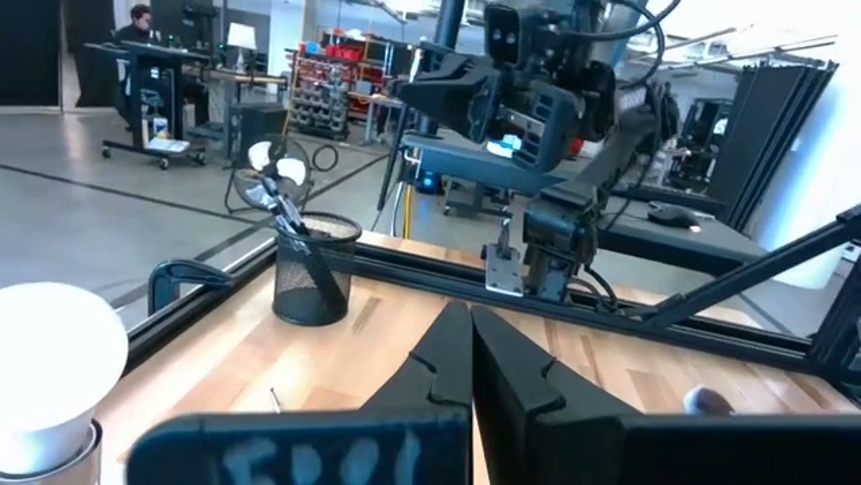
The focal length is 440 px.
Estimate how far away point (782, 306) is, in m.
2.916
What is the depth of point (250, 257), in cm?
53.4
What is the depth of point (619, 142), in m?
0.590
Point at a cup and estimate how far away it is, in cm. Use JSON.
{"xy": [312, 270], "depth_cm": 44.7}
